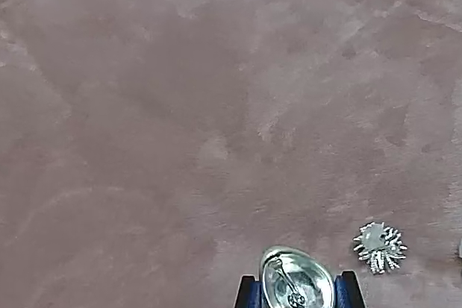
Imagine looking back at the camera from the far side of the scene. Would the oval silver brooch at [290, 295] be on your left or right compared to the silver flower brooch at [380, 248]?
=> right
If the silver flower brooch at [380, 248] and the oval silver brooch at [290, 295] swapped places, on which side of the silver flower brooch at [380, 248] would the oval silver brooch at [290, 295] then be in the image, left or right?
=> right
